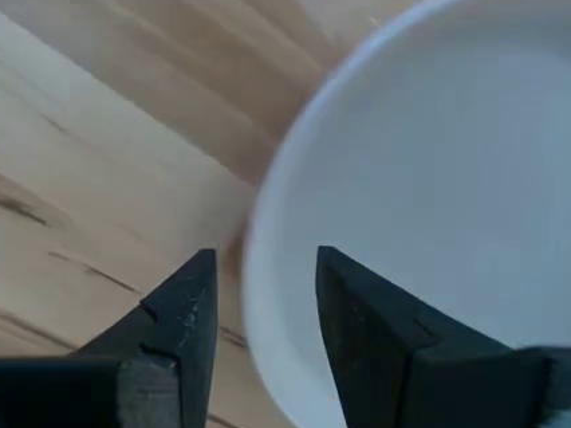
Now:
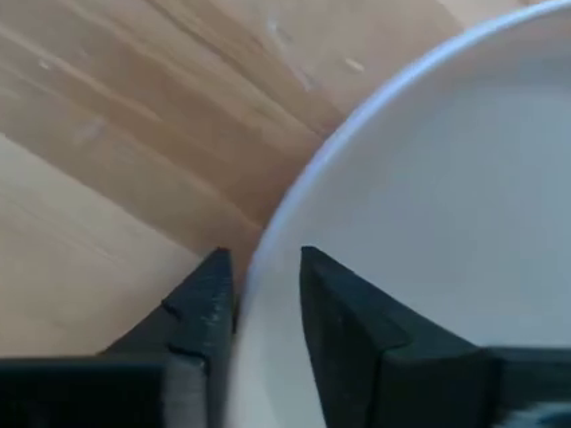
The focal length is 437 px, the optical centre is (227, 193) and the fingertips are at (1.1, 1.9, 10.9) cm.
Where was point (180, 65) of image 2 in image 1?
[223, 15]
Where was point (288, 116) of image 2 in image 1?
[306, 56]
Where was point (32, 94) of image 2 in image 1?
[108, 39]
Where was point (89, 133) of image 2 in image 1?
[149, 70]
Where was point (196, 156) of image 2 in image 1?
[232, 88]
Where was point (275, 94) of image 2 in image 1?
[297, 38]
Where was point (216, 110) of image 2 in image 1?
[249, 51]
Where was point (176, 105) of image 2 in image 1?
[218, 47]
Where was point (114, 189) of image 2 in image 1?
[169, 116]
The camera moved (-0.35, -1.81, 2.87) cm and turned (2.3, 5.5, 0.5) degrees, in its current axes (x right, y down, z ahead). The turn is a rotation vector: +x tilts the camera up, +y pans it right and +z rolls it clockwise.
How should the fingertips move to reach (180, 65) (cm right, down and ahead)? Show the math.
In image 1: (223, 15)
Lens distortion: small
With the camera's turn undone = (223, 15) rotated by (-2.3, -5.5, -0.5) degrees = (180, 34)
Disparity in y = 34 - 65 = -31 px
Pixels from centre = 34 - 193 = -159 px
Depth = (focal length × move down - pixels from centre × move ahead) / disparity = (437 × (-1.81) - (-159) × 2.87) / (-31) = (-790.97 - (-456.33)) / (-31) = -334.64 / (-31) = 10.8 cm
Right of the camera = (x - centre x) × depth / focal length = (180 - 227) × 10.8 / 437 = -1.2 cm
Down from the camera = (y - centre y) × depth / focal length = (65 - 193) × 10.8 / 437 = -3.2 cm
From the fingertips = (right, down, depth) - fingertips = (-1.2, -3.2, 10.8) - (1.1, 1.9, 10.9) = (-2.3, -5.1, -0.1) cm
Between the fingers? no
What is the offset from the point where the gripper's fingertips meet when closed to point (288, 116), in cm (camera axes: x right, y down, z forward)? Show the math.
In image 1: (306, 56)
Lens distortion: small
With the camera's turn undone = (306, 56) rotated by (-2.3, -5.5, -0.5) degrees = (262, 76)
Disparity in y = 76 - 116 = -40 px
Pixels from centre = 76 - 193 = -117 px
Depth = (focal length × move down - pixels from centre × move ahead) / disparity = (437 × (-1.81) - (-117) × 2.87) / (-40) = (-790.97 - (-335.79)) / (-40) = -455.18 / (-40) = 11.4 cm
Right of the camera = (x - centre x) × depth / focal length = (288 - 227) × 11.4 / 437 = 1.6 cm
Down from the camera = (y - centre y) × depth / focal length = (116 - 193) × 11.4 / 437 = -2.0 cm
From the fingertips = (right, down, depth) - fingertips = (1.6, -2.0, 11.4) - (1.1, 1.9, 10.9) = (0.5, -3.9, 0.5) cm
Between the fingers? no
